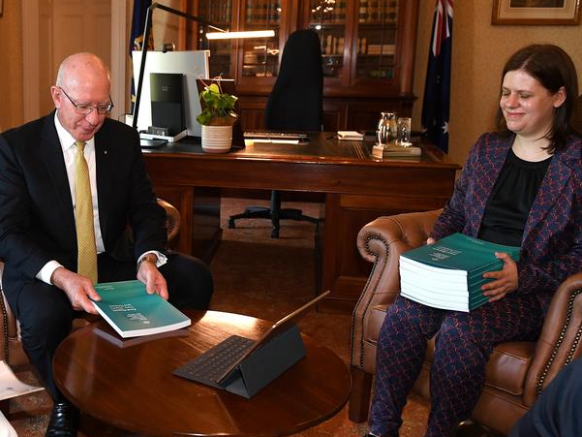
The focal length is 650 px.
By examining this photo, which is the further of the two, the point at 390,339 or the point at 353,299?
the point at 353,299

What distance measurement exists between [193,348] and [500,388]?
0.82 m

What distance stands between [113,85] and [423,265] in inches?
188

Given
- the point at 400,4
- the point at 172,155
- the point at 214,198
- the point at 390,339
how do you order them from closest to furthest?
the point at 390,339
the point at 172,155
the point at 214,198
the point at 400,4

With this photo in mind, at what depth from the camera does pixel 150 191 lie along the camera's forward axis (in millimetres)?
2244

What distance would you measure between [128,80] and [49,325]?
178 inches

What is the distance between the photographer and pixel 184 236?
316 centimetres

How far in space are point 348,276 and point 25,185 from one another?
156cm

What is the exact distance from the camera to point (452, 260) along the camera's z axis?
1737 mm

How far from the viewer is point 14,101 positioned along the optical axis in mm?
5044

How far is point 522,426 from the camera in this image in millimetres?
1300

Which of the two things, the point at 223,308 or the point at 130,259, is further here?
the point at 223,308

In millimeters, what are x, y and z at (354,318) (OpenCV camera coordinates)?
(204, 318, 2063)

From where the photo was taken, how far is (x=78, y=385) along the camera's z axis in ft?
4.44

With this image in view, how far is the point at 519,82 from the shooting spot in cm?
184

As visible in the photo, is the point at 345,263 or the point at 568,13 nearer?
the point at 345,263

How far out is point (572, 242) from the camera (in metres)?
1.87

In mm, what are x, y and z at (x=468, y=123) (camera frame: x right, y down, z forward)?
(1569, -840, 5716)

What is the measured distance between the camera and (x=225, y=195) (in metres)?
5.76

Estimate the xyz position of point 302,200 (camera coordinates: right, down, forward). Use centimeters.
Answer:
(10, -16, 576)

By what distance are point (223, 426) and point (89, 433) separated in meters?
0.89

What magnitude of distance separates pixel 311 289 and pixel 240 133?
905 millimetres

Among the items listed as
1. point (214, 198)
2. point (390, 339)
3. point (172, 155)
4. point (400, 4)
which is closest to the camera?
point (390, 339)
